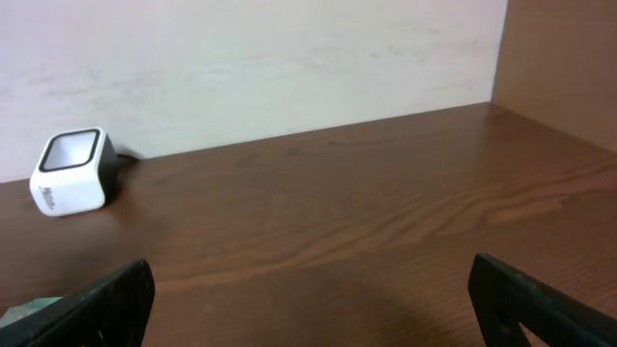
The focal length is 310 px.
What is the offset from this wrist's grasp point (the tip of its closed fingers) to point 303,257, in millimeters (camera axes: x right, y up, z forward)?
(-3, -58, 246)

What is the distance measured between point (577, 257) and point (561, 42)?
40.8 cm

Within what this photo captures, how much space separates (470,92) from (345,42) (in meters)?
0.312

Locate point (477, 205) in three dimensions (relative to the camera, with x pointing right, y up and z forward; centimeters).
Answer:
(21.6, -4.2, 39.0)

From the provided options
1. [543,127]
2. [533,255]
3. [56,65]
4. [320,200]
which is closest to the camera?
[533,255]

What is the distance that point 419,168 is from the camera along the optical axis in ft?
1.576

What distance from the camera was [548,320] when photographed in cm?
6.5

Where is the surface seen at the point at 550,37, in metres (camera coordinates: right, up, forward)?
(0.425, 0.235, 0.537)

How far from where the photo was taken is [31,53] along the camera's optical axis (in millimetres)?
476

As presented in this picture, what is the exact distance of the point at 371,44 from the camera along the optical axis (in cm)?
58.6

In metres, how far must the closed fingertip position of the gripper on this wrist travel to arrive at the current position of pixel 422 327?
0.213

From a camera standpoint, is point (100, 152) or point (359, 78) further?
point (359, 78)

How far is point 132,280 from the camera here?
0.084 m

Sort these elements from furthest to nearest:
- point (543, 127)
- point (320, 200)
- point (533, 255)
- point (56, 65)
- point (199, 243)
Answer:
point (543, 127) > point (56, 65) > point (320, 200) > point (199, 243) > point (533, 255)

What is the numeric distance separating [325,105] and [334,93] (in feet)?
0.092

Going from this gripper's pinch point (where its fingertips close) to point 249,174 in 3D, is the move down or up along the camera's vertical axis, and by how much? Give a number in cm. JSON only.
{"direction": "up", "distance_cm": 3.1}

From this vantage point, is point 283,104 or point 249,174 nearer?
point 249,174

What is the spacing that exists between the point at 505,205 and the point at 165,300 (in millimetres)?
404

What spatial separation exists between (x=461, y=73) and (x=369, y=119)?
21.5 centimetres

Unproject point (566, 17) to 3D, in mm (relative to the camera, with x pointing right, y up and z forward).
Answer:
(427, 253, 509)

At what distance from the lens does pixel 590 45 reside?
482mm

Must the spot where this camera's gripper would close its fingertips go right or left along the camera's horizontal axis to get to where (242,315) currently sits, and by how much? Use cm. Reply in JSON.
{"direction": "left", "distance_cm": 5.8}

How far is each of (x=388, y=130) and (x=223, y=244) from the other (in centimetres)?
39.2

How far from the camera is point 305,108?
2.023 ft

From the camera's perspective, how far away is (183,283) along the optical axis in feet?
1.061

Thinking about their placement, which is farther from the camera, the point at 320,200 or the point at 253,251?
the point at 320,200

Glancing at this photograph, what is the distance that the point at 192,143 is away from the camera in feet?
1.965
